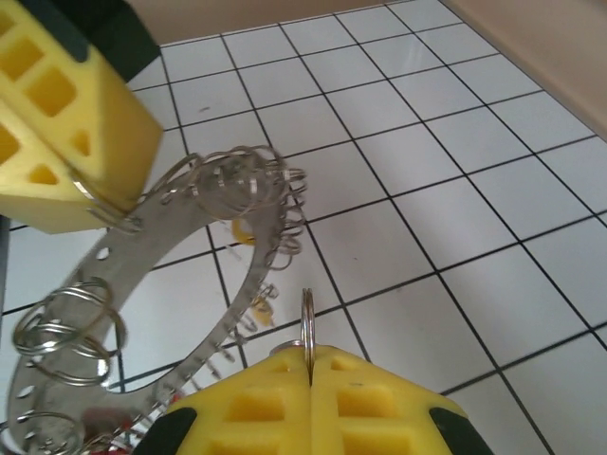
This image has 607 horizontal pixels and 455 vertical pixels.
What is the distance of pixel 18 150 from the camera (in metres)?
0.095

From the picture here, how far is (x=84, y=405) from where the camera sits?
11.6 cm

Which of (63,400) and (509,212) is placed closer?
(63,400)

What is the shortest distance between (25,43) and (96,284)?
0.208 ft

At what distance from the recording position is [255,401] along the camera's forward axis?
7.1 centimetres

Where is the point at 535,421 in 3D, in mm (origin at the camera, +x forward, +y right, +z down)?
(292, 183, 150)

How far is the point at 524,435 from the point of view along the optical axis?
287 mm

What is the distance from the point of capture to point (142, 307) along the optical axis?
345mm

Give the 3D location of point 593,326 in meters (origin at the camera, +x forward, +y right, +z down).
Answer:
(0.336, 0.262, 0.086)

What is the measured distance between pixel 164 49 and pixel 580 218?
0.617m

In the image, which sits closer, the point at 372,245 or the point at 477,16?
the point at 372,245

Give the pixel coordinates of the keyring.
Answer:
(309, 327)

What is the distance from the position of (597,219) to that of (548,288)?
0.390 ft

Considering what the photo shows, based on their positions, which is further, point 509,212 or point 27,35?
point 509,212

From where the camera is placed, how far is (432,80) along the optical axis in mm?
543

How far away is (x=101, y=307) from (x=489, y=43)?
2.290 feet

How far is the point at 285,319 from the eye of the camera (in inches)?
13.36

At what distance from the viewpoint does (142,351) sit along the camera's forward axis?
322mm
